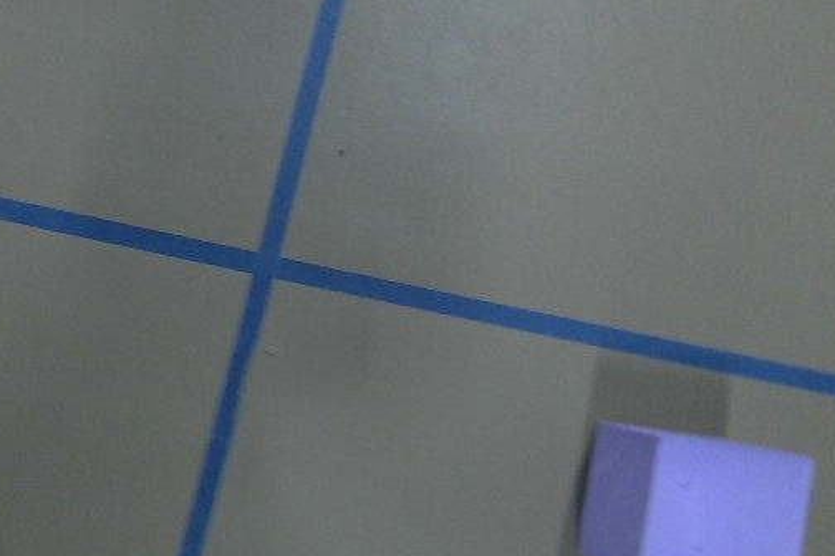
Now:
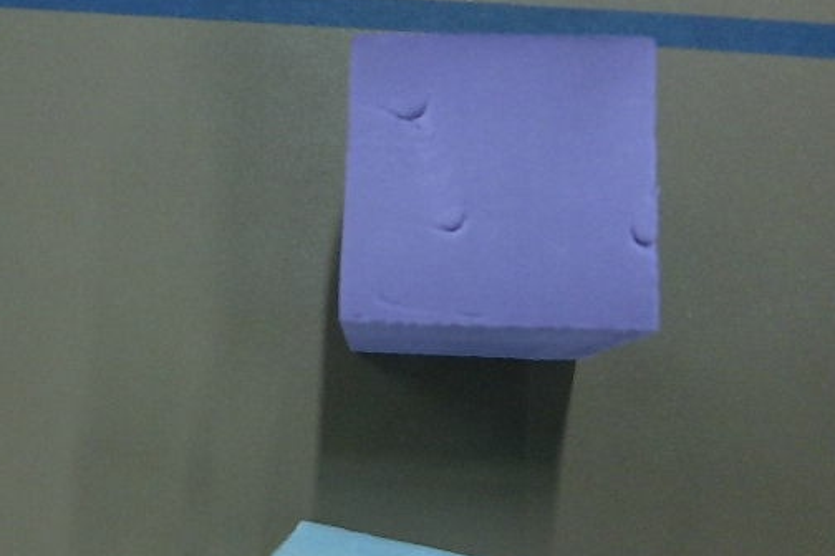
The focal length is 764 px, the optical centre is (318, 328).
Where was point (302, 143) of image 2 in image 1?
[562, 416]
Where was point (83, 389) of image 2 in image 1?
[412, 555]
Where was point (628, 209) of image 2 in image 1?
[786, 549]
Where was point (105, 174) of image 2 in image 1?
[436, 419]
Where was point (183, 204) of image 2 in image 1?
[484, 446]
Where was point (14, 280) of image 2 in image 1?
[373, 481]
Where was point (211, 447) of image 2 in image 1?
out of view
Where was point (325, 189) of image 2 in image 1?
[573, 448]
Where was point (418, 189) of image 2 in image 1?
[684, 526]
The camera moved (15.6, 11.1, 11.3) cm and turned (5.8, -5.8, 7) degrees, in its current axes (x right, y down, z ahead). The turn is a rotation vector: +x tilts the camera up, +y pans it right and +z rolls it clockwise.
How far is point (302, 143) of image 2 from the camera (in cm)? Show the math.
In image 1: (562, 416)
Lens distortion: small
Corrected for the turn = (562, 416) rotated by (-5.8, 5.8, -7) degrees = (669, 463)
Disparity in x = 669 - 302 = 367 px
Pixels from centre = 669 - 318 = 351 px
Depth = (focal length * move right - pixels from centre * move ahead) / disparity = (764 * 15.6 - 351 * 11.3) / 367 = (11918.4 - 3966.3) / 367 = 7952.1 / 367 = 21.7 cm
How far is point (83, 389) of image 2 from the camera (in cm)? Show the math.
In image 1: (412, 555)
Lens distortion: small
Corrected for the turn = (412, 555) rotated by (-5.8, 5.8, -7) degrees = (530, 629)
Disparity in x = 530 - 83 = 447 px
Pixels from centre = 530 - 318 = 212 px
Depth = (focal length * move right - pixels from centre * move ahead) / disparity = (764 * 15.6 - 212 * 11.3) / 447 = (11918.4 - 2395.6) / 447 = 9522.8 / 447 = 21.3 cm
